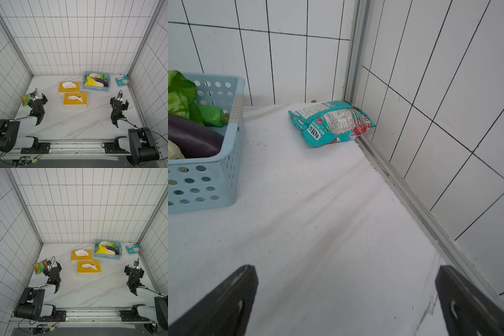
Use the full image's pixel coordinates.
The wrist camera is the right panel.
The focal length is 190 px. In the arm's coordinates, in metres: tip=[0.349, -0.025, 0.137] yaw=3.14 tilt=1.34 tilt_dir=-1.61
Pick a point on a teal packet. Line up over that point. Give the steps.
Teal packet: pixel (332, 123)
Going straight down, the gripper lands at: (328, 335)
Offset right in the image ~ -0.021 m (as if seen from straight overhead; perspective puts the point's pixel right of the landing spot)
Offset up in the image ~ 0.306 m
Image right, in the arm's axes = (cos(yaw), sin(yaw)) = (cos(3.14), sin(3.14)) = (-1.000, 0.002)
Image up, in the arm's axes = (-sin(yaw), cos(yaw)) = (-0.002, -1.000)
Move = offset right * image right + offset up * image up = -0.021 * (-1.000, 0.002) + 0.306 * (-0.002, -1.000) = (0.020, -0.306) m
New position = tip + move = (0.349, -0.025) + (0.020, -0.306) = (0.369, -0.331) m
Distance to move = sqrt(0.020**2 + (-0.306)**2) = 0.307 m
Lined up before the move (within 0.02 m)? 0.307 >= 0.02, so no
